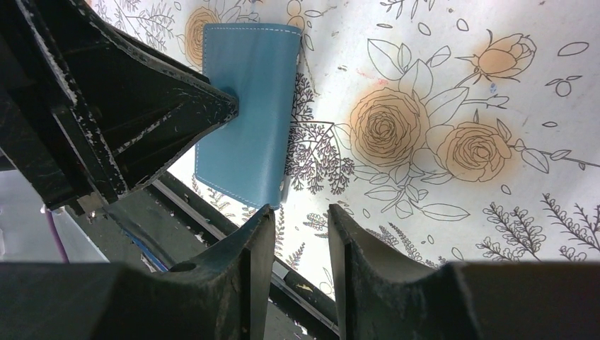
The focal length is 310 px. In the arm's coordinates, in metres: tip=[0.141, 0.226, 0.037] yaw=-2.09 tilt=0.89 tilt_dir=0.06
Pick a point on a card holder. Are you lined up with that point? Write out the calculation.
Card holder: pixel (248, 106)
Going straight down, the gripper lands at: (333, 197)
Gap right in the picture: about -0.049 m
Gap up in the picture: about 0.052 m
Picture right, in the arm's axes = (cos(yaw), sin(yaw)) = (cos(-2.09), sin(-2.09)) = (-0.496, -0.868)
Picture up, in the arm's axes = (-sin(yaw), cos(yaw)) = (0.868, -0.496)
Move = gap right * picture right + gap up * picture up = -0.049 * (-0.496, -0.868) + 0.052 * (0.868, -0.496) = (0.069, 0.017) m
Goal = tip + move = (0.141, 0.226) + (0.069, 0.017) = (0.210, 0.243) m
Distance to move = sqrt(0.069^2 + 0.017^2) = 0.071 m
Lined up (within 0.02 m)? 0.071 >= 0.02, so no
